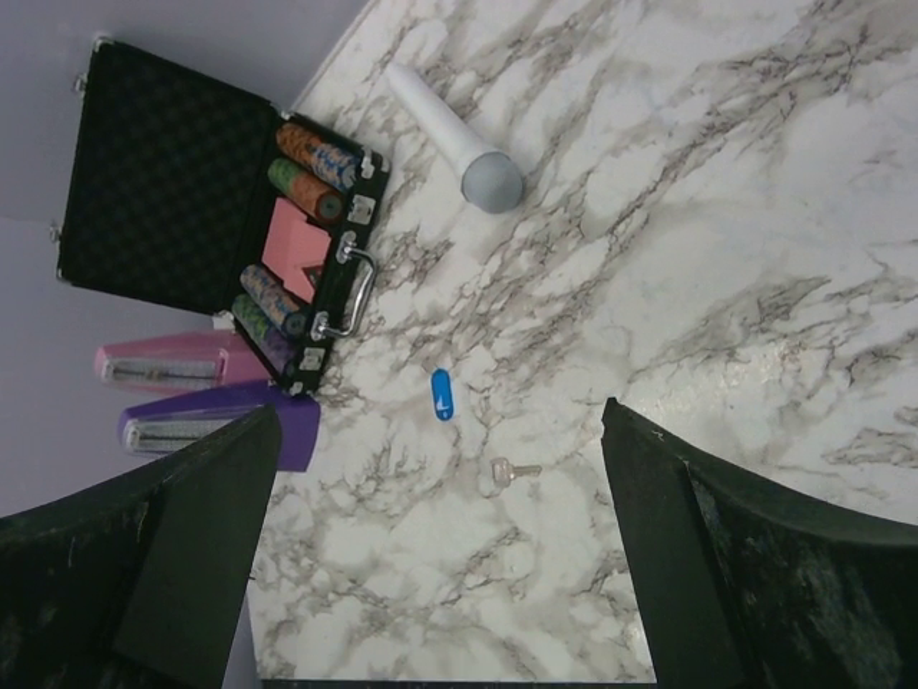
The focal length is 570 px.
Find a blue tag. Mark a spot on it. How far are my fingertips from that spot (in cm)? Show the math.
Where the fingertips would meet: pixel (439, 422), depth ≈ 14.9 cm
Blue tag: pixel (441, 388), depth ≈ 53.4 cm
Ahead = object depth - fingertip depth = 53.4 - 14.9 = 38.5 cm
Right of the fingertips ≈ -1.5 cm
Down from the fingertips ≈ 1.9 cm
Straight-line distance = √(ahead² + right² + down²) = √(38.5² + (-1.5)² + 1.9²) = 38.6 cm
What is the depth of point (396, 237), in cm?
59.5
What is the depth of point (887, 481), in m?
0.29
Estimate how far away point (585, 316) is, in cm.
42.7
